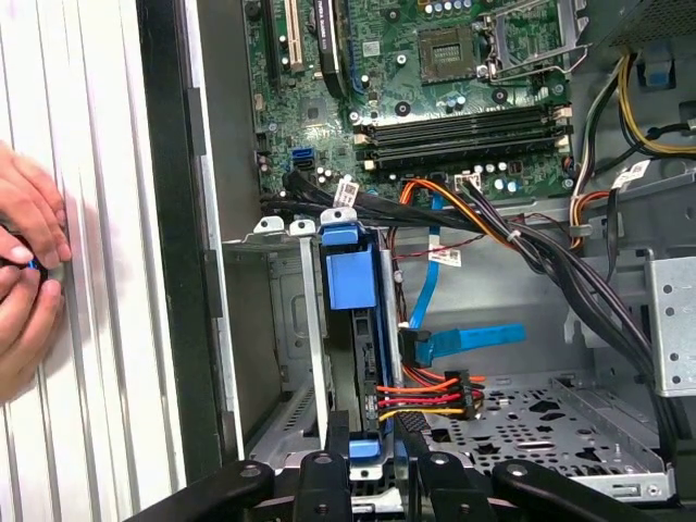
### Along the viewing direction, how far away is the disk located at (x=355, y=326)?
0.210 m or so.

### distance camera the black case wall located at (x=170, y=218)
Estimated at 0.197 m.

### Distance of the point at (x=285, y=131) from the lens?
0.349 m.

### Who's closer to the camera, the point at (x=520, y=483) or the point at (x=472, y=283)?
The closer one is the point at (x=520, y=483).

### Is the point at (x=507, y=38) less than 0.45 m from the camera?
yes

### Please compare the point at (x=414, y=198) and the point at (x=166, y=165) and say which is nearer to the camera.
It's the point at (x=166, y=165).

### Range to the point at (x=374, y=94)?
Estimated at 0.340 m.

